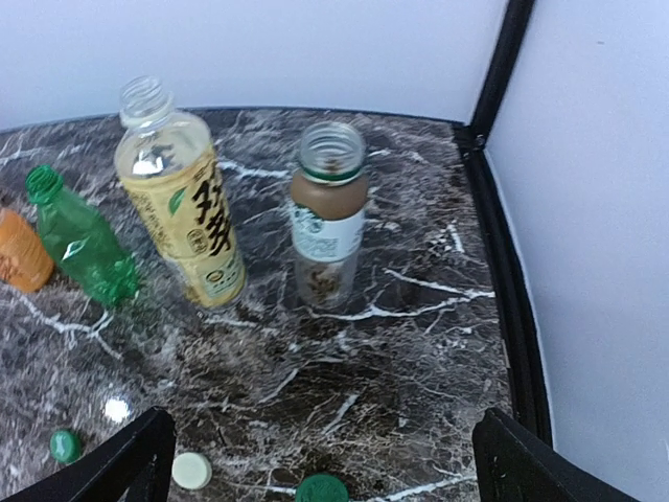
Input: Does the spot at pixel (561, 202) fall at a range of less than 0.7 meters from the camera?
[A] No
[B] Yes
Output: [B] Yes
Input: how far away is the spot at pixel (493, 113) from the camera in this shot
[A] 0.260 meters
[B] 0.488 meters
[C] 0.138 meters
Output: [B] 0.488 meters
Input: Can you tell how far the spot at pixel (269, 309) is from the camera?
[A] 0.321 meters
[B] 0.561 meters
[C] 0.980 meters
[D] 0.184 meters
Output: [A] 0.321 meters
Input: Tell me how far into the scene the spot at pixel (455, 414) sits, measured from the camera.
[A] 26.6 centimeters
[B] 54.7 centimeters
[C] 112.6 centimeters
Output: [A] 26.6 centimeters
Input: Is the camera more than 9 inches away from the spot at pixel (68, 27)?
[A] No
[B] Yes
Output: [B] Yes
